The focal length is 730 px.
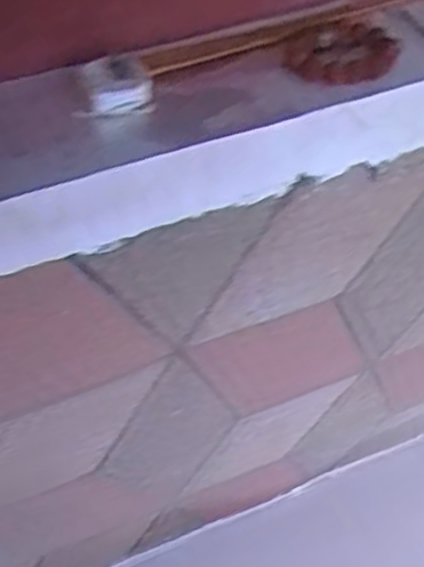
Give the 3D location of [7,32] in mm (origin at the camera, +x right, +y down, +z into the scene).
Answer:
(-197, -239, 711)

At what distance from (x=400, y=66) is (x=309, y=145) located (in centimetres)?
10.6

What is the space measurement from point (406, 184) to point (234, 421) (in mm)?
451

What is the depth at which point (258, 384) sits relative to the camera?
40.94 inches

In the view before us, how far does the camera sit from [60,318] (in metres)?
0.730

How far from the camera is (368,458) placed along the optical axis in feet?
4.884

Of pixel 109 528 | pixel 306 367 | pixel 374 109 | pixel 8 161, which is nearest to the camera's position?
pixel 8 161

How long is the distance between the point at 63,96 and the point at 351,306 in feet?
1.631

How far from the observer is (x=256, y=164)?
688 millimetres

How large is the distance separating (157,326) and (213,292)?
0.075 metres

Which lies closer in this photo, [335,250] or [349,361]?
[335,250]

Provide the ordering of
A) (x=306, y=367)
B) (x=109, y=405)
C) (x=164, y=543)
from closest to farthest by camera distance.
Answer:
1. (x=109, y=405)
2. (x=306, y=367)
3. (x=164, y=543)

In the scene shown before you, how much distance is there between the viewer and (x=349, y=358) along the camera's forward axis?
1102 millimetres

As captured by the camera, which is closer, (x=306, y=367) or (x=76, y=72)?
(x=76, y=72)

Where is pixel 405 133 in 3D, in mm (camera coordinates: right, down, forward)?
(191, -147, 757)

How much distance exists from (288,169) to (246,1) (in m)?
0.180

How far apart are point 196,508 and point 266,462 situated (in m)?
0.152

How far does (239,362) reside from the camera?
3.197ft

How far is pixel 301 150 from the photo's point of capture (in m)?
0.702

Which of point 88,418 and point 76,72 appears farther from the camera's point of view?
point 88,418

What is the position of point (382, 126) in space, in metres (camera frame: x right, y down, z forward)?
(0.163, -0.150, 0.733)

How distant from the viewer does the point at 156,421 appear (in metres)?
0.989

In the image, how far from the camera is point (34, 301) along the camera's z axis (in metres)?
0.692
